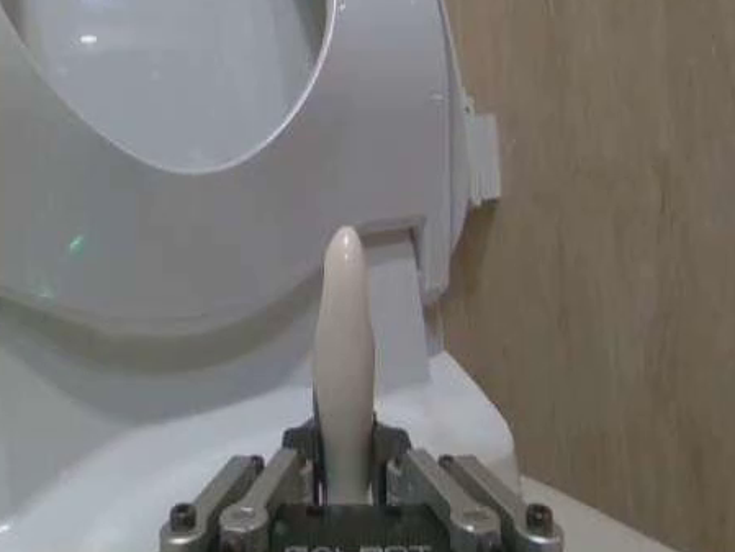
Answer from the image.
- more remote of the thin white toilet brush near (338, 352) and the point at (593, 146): The point at (593, 146)
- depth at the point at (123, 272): 11 in
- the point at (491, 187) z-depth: 30 in
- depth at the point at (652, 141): 23 in
